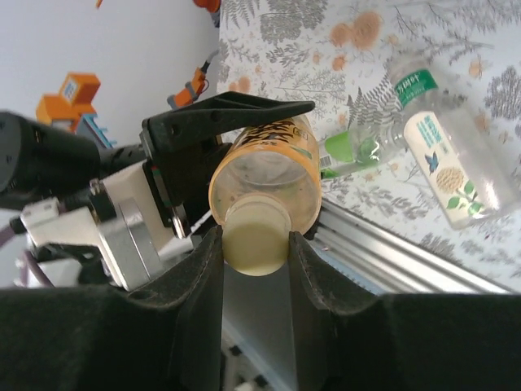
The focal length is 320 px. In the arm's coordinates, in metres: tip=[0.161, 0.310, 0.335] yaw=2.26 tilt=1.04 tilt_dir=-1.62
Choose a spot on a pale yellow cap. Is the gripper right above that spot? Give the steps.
Pale yellow cap: pixel (257, 224)
Where the gripper would land: (318, 218)
Offset right in the picture ≈ 0.010 m (measured in the arm's xy plane; from this camera angle, the point appears left of the landing spot)
Offset up in the picture ≈ 0.010 m
Picture right, in the arm's axes = (cos(yaw), sin(yaw)) = (cos(2.26), sin(2.26)) = (-0.636, 0.772)
Picture up, in the arm's axes = (-sin(yaw), cos(yaw)) = (-0.772, -0.636)
Move = offset right × picture right + offset up × picture up = 0.010 × (-0.636, 0.772) + 0.010 × (-0.772, -0.636) = (-0.014, 0.001) m
New position = tip + move = (0.161, 0.310) + (-0.014, 0.001) = (0.147, 0.311) m
Length of the move = √((-0.014)² + 0.001²) = 0.014 m
Lined up (within 0.02 m)? 0.014 < 0.02, so yes
